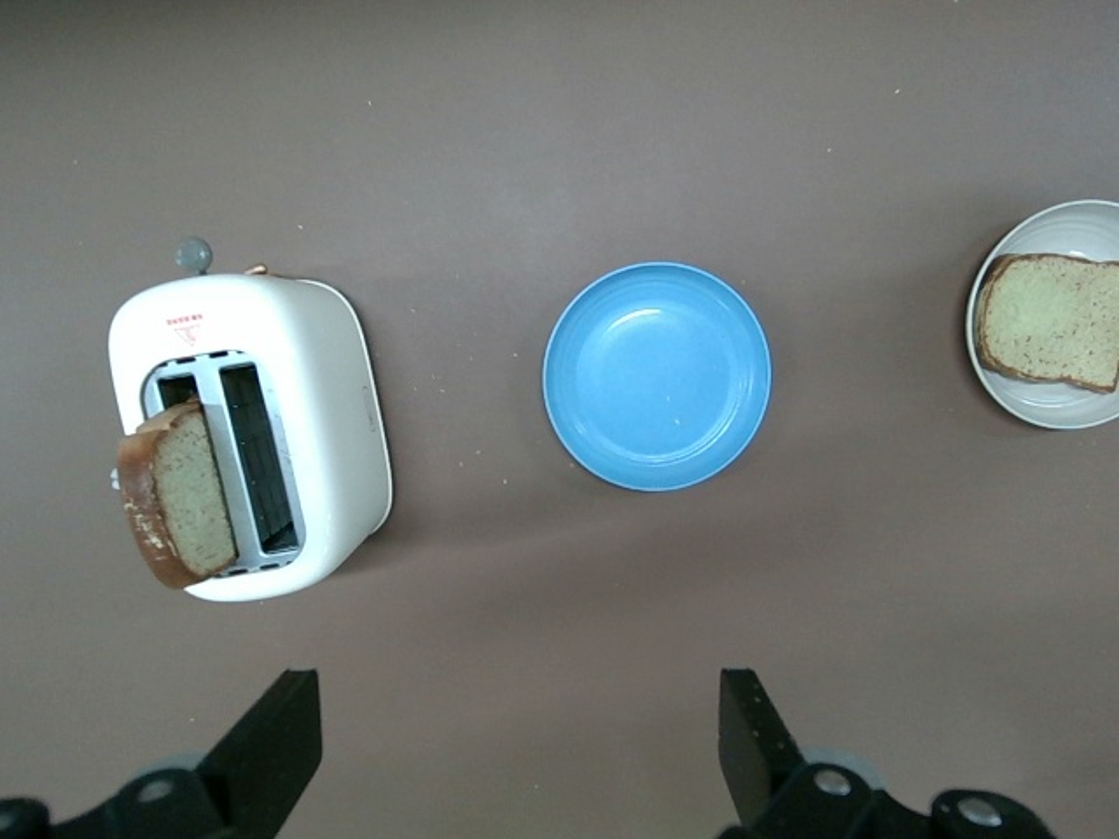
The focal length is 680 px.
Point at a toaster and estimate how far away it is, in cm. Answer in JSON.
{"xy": [266, 348], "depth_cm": 44.3}
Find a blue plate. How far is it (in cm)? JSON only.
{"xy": [658, 353], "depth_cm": 60.3}
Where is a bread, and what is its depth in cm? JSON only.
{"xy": [168, 476], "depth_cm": 39.9}
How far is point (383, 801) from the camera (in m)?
0.67
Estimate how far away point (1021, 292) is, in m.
0.59
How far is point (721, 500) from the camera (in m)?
0.63
